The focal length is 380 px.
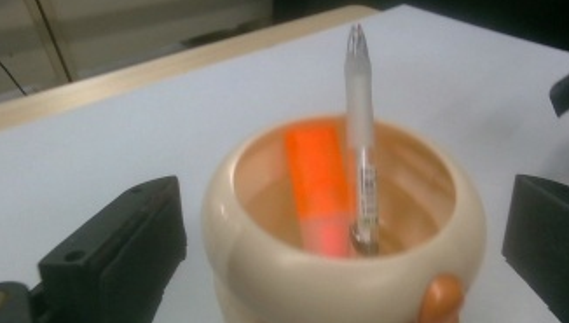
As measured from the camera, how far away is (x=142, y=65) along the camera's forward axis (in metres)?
0.484

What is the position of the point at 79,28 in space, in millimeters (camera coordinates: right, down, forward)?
(-706, -458, 1358)

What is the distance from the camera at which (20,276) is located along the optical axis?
221mm

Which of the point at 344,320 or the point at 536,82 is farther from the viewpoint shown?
the point at 536,82

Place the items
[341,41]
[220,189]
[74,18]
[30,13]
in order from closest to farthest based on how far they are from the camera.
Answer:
1. [220,189]
2. [341,41]
3. [30,13]
4. [74,18]

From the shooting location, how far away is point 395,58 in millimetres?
451

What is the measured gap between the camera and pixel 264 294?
0.360 ft

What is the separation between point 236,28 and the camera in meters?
1.809

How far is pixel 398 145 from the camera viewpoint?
158 millimetres

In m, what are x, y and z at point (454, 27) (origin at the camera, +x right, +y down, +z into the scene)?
(0.250, -0.197, 0.543)

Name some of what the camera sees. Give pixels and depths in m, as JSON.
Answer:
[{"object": "orange flat-bodied marker", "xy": [318, 189], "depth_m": 0.154}]

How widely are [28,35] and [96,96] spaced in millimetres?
1091

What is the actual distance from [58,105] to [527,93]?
0.491m

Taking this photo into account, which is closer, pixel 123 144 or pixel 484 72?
pixel 123 144

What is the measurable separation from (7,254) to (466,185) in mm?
255

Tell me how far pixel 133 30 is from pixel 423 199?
1.565 metres

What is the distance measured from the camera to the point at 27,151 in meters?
0.313

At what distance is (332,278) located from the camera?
4.02 inches
